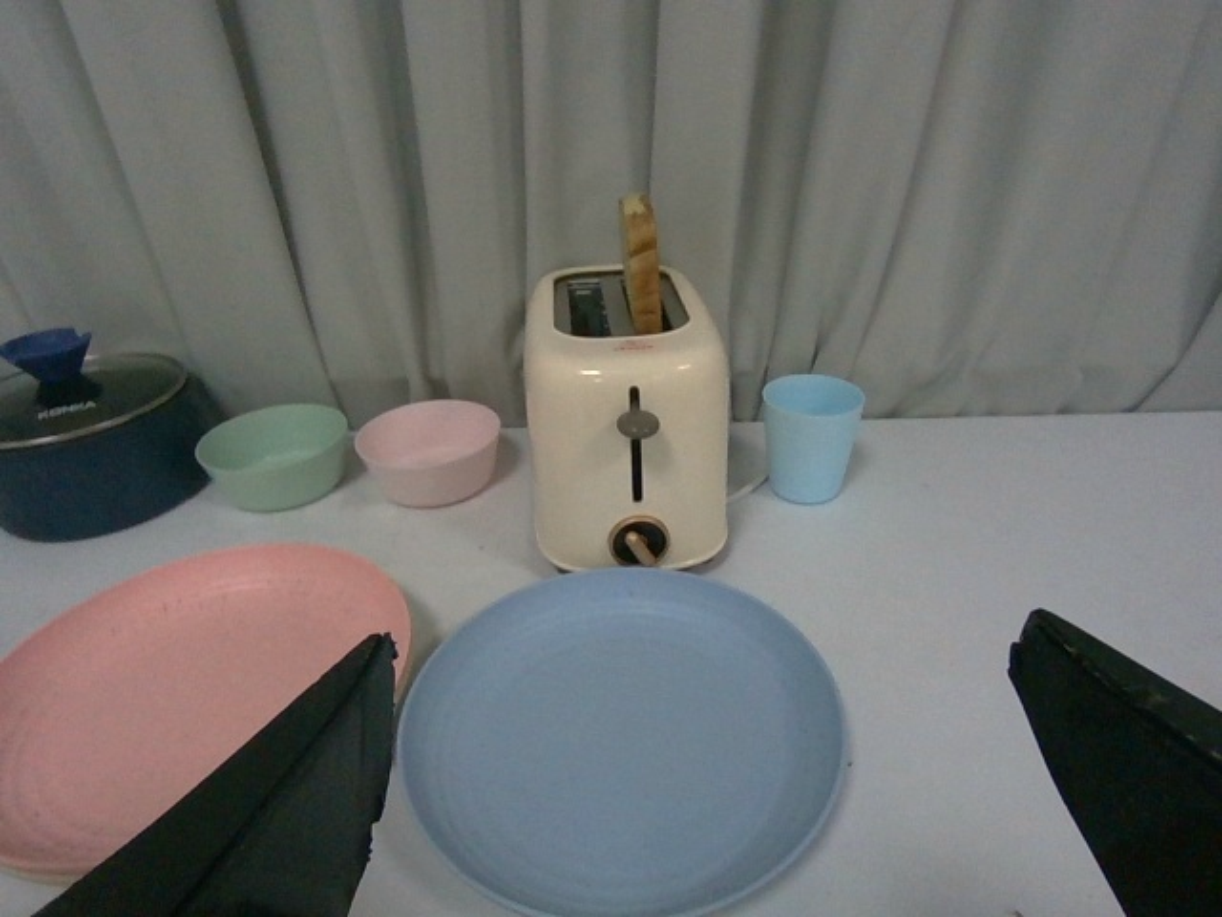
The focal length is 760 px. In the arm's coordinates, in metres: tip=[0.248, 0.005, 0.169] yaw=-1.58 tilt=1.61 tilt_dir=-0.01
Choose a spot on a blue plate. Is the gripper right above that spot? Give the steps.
Blue plate: pixel (621, 734)
Going straight down, the gripper lands: below the picture
Gap right in the picture ≈ -0.011 m
Gap up in the picture ≈ 0.213 m
Picture right, in the arm's axes = (cos(yaw), sin(yaw)) = (cos(-1.58), sin(-1.58)) = (-0.009, -1.000)
Picture up, in the arm's axes = (-sin(yaw), cos(yaw)) = (1.000, -0.009)
Move = gap right × picture right + gap up × picture up = -0.011 × (-0.009, -1.000) + 0.213 × (1.000, -0.009) = (0.213, 0.009) m
Target = tip + move = (0.248, 0.005) + (0.213, 0.009) = (0.461, 0.014) m
Length of the move = √(0.213² + 0.009²) = 0.213 m
Lined up (within 0.02 m)? 0.213 ≥ 0.02, so no
